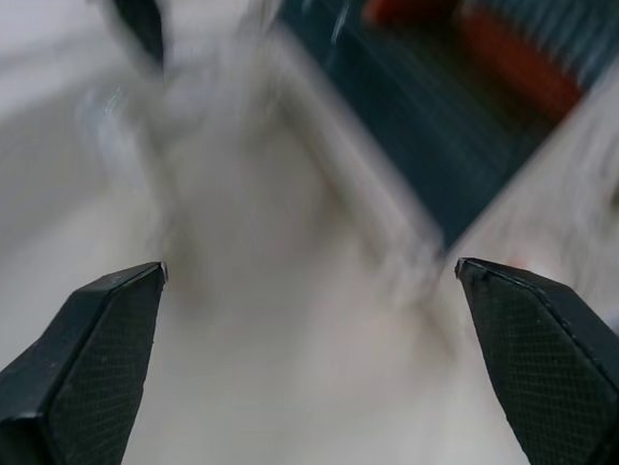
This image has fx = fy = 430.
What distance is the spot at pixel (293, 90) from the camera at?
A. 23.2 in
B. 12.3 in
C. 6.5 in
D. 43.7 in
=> B
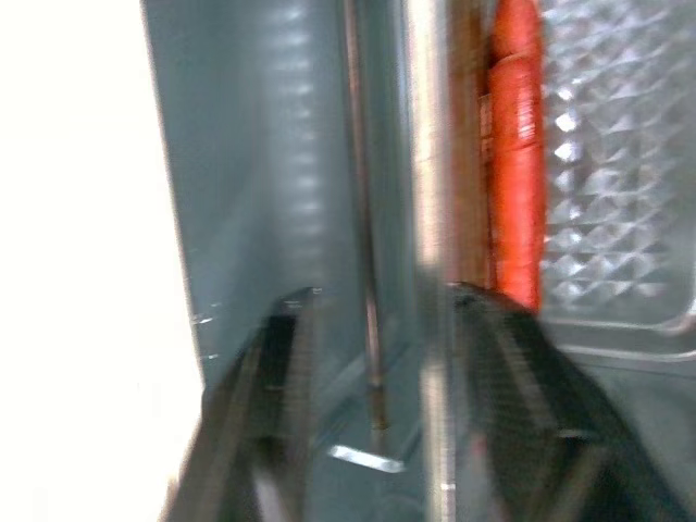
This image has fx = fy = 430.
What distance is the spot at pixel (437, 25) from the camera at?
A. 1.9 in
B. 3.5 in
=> B
